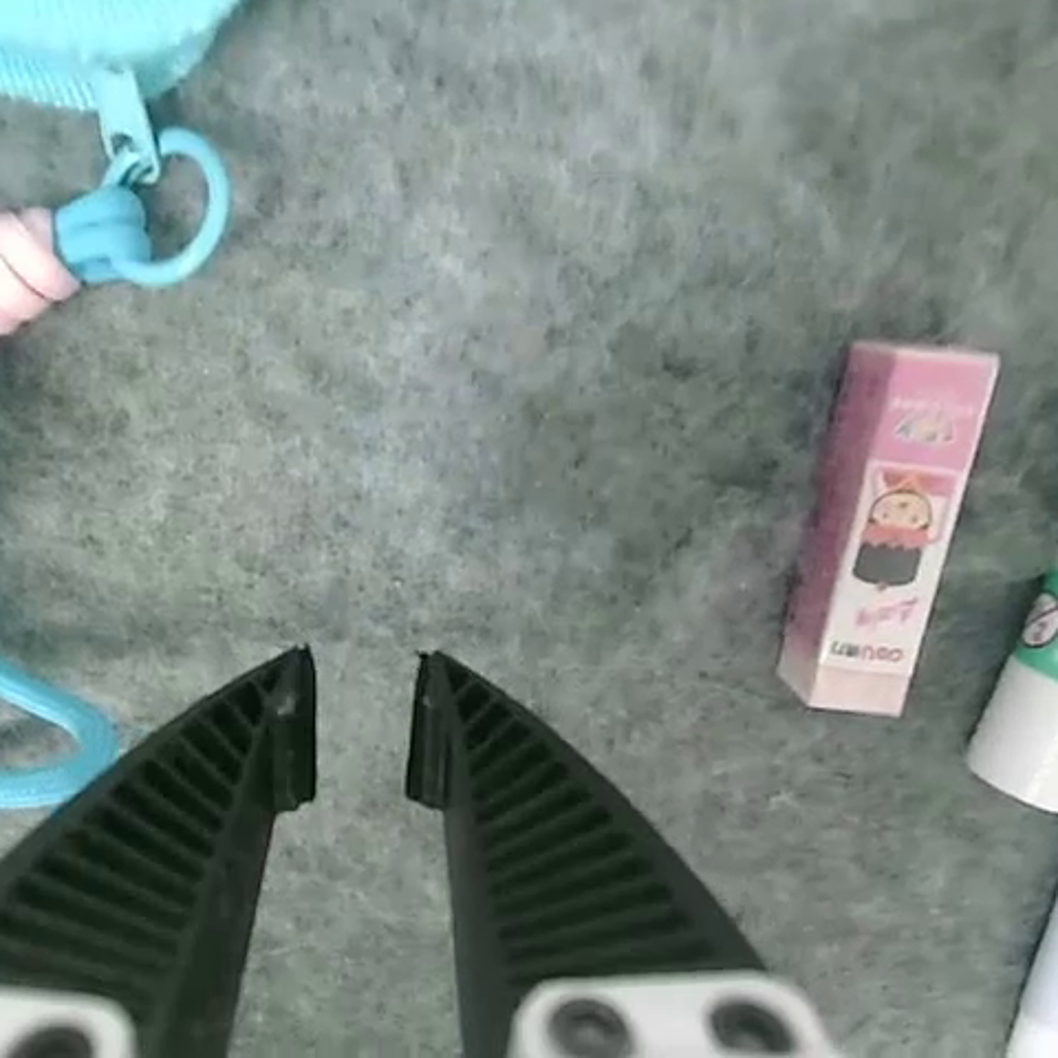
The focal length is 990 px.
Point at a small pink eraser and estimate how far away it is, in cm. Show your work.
Position in the image: (909, 408)
Opposite edges: (836, 709), (926, 347)
Span in the image = sqrt((926 - 836)^2 + (709 - 347)^2) = 373 px
True span ≈ 6.0 cm
Distance = focal length * true span / span in the image = 990 * 6.0 / 373 = 15.9 cm
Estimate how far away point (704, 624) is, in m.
0.175
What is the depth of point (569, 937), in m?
0.086
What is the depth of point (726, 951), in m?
0.083
